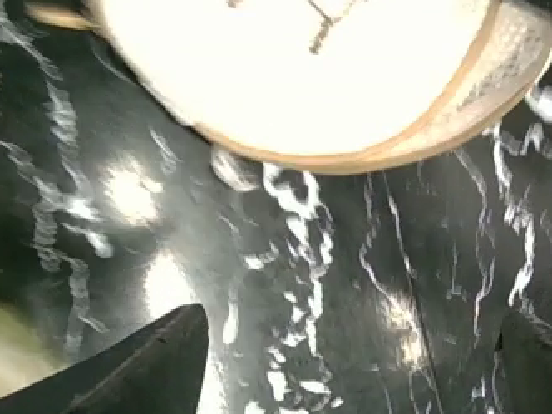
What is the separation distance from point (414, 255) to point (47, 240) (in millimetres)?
179

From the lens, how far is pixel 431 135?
0.916 ft

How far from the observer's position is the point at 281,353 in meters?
0.314

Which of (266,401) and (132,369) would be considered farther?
(266,401)

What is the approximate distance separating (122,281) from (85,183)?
4.4 cm

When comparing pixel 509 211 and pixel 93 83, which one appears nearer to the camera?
pixel 93 83

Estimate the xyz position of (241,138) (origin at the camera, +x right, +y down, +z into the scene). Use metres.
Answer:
(-0.013, -0.028, 0.275)

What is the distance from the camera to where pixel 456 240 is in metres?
0.352

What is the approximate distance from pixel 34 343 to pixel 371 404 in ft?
0.549

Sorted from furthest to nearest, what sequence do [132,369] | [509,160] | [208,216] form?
[509,160] → [208,216] → [132,369]

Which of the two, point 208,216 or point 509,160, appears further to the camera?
point 509,160

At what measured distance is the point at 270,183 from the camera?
12.15 inches

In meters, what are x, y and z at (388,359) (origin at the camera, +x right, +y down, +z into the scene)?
(0.060, 0.082, 0.337)

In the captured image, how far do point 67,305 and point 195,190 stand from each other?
71 millimetres

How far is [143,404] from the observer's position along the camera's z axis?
0.111m

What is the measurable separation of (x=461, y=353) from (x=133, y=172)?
0.204 metres

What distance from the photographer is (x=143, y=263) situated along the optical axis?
0.288 m

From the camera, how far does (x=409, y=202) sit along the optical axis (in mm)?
339

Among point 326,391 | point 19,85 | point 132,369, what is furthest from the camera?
point 326,391

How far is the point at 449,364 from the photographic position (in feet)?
1.157

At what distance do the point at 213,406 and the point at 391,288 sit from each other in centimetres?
10.8

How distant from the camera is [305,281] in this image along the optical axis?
1.042ft

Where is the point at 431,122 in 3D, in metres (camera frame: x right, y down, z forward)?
(0.068, -0.037, 0.277)
